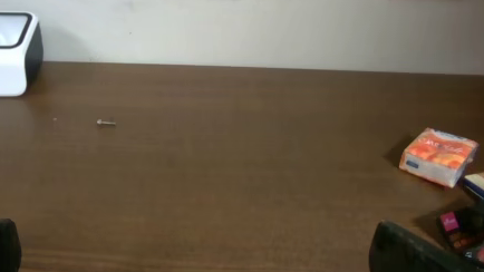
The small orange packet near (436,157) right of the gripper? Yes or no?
Yes.
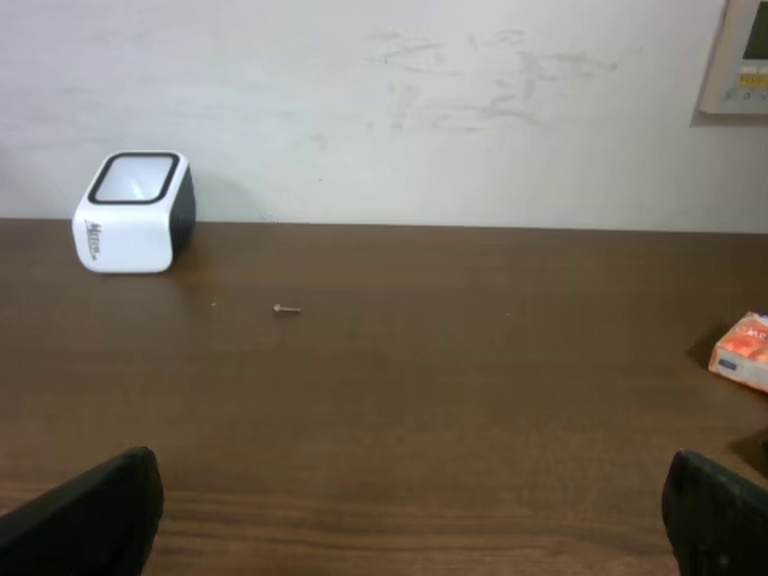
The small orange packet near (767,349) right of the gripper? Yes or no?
Yes.
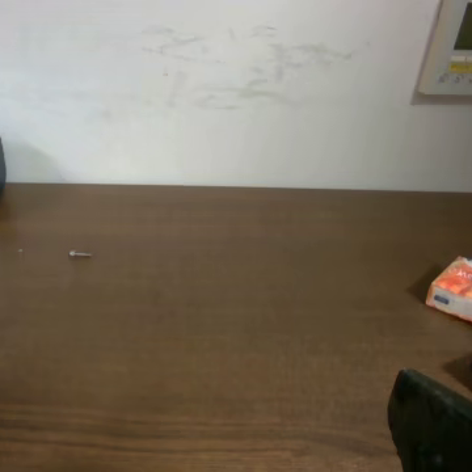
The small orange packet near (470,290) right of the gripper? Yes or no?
Yes.
